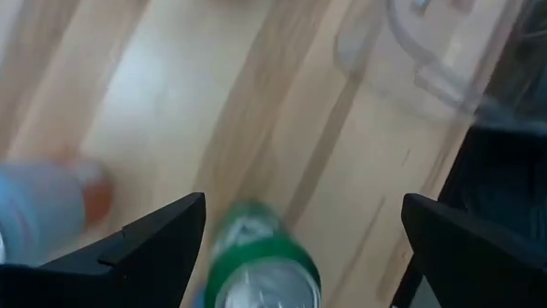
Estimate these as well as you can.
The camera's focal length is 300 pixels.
### Is a right pan the correct fix for the silver can at 21,216 being off-centre?
No.

### If the upright green can at 261,270 slid steadily rightward across the picture while the silver can at 21,216 stayed put, would their side-to-side gap shrink at first?
No.

